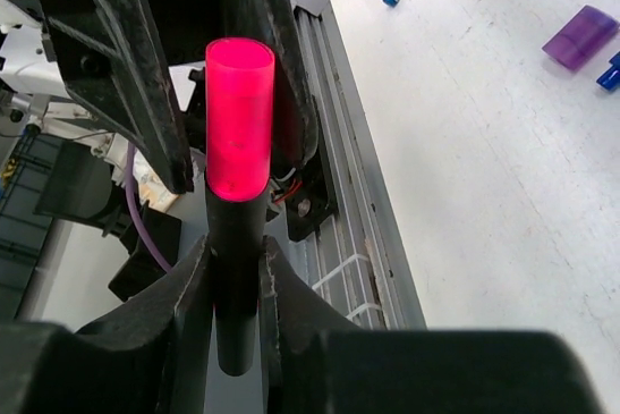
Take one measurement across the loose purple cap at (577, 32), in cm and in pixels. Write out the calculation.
Physical span ≈ 2.4 cm
Edges: (567, 22), (596, 52)
Apparent span = √((596 − 567)² + (52 − 22)²) = 42 px
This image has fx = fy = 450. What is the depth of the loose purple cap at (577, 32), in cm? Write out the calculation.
Distance from the camera = focal length × physical span / apparent span = 450 × 2.4 / 42 = 25.7 cm
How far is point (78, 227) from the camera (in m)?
2.608
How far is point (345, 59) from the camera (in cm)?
52.7
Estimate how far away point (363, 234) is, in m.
0.393
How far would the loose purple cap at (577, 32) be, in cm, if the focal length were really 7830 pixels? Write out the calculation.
Distance from the camera = focal length × physical span / apparent span = 7830 × 2.4 / 42 = 447.4 cm
